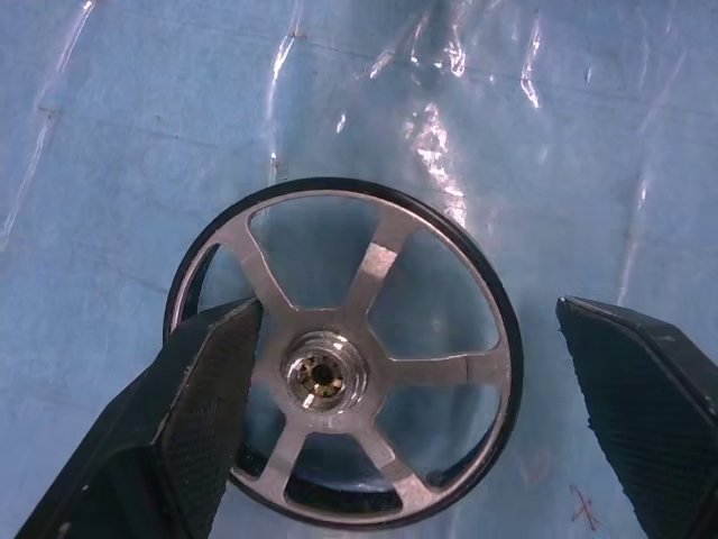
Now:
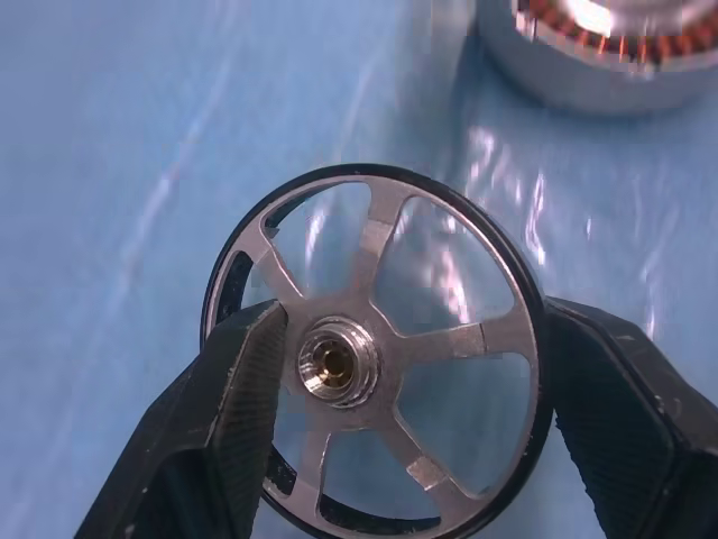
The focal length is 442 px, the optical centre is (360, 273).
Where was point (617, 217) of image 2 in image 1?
[629, 59]
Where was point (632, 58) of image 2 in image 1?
out of view
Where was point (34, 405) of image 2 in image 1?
out of view
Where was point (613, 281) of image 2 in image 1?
[617, 132]
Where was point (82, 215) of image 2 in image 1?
out of view
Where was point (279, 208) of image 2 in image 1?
on the gripper
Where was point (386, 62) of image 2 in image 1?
out of view
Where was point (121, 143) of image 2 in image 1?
out of view
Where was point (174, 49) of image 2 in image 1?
out of view
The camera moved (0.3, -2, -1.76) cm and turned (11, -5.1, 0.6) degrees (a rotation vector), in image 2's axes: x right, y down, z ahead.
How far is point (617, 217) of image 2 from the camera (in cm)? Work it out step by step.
Match in image 1: (629, 59)
Lens distortion: small
Corrected for the turn = (629, 59) rotated by (-11, 5.1, -0.6) degrees = (662, 144)
Disparity in y = 144 - 217 = -73 px
Pixels from centre = 144 - 273 = -129 px
Depth = (focal length * move down - pixels from centre * move ahead) / disparity = (442 * (-2) - (-129) * (-1.76)) / (-73) = (-884 - 227.04) / (-73) = -1111.04 / (-73) = 15.2 cm
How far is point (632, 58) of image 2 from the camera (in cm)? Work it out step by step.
Match in image 1: out of view, so can't triangulate
Depth ~ 13.0 cm
